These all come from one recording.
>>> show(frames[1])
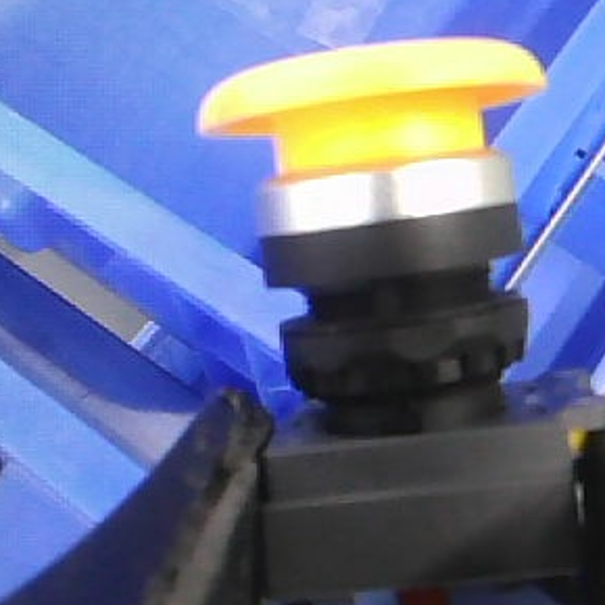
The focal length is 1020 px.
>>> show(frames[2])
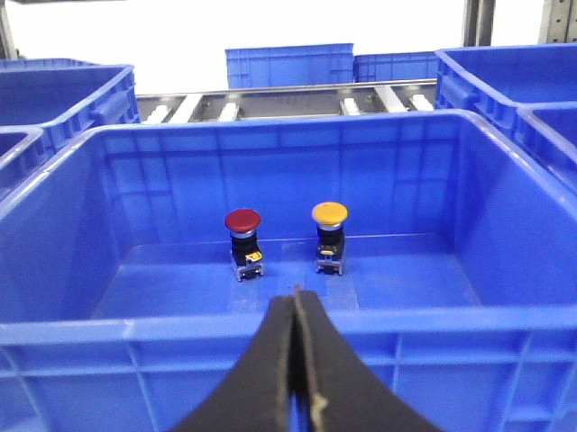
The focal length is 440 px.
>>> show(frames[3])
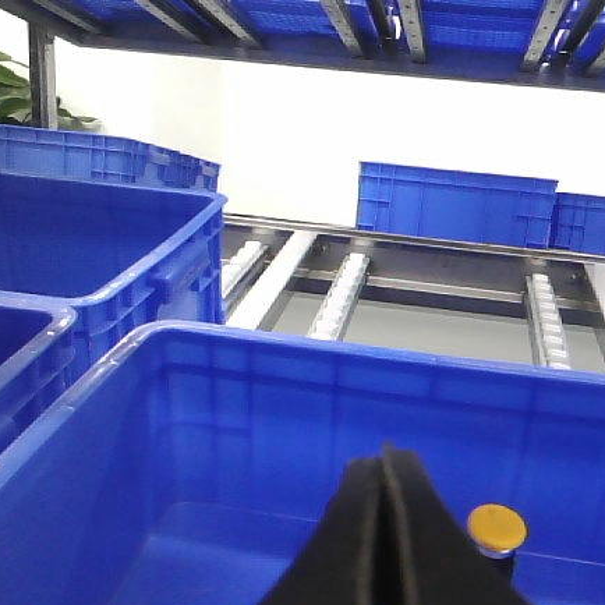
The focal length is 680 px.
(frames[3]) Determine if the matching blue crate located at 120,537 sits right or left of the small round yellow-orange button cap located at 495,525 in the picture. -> Left.
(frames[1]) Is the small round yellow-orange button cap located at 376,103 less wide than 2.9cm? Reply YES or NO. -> YES.
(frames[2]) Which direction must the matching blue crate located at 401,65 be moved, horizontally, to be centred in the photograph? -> Left.
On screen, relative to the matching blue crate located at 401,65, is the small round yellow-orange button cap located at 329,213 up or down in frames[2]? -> Down.
